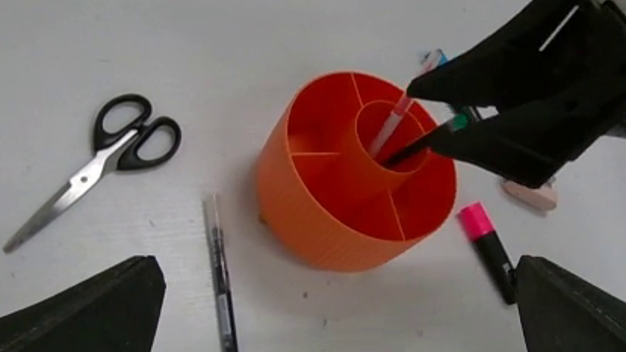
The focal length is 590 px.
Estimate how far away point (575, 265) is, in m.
0.645
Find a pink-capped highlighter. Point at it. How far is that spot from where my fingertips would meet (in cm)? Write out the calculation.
Where the fingertips would meet: pixel (337, 268), depth ≈ 14.9 cm
Pink-capped highlighter: pixel (472, 216), depth ≈ 58.5 cm
Forward = object depth - fingertip depth = 58.5 - 14.9 = 43.6 cm
Right of the fingertips ≈ 11.6 cm
Down from the fingertips ≈ -0.3 cm
Distance = √(forward² + right² + down²) = √(43.6² + 11.6² + (-0.3)²) = 45.1 cm
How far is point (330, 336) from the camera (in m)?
0.473
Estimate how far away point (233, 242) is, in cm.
46.8
